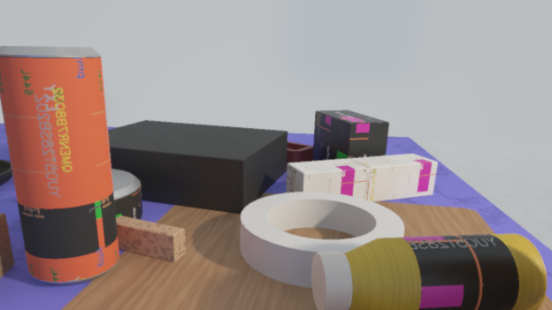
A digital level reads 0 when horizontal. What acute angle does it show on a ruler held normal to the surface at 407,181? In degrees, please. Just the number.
0
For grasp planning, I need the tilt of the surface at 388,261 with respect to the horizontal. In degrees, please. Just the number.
41
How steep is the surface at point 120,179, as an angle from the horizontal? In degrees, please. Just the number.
0
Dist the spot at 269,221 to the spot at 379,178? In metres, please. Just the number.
0.14
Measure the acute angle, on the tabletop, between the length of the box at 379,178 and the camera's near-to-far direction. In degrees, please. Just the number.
67
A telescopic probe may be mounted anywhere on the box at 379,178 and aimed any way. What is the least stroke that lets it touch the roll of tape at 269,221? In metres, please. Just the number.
0.02
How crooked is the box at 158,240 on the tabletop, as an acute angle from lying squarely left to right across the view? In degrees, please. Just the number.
21
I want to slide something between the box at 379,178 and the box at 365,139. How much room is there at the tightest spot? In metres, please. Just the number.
0.02
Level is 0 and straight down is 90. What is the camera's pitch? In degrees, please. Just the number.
13
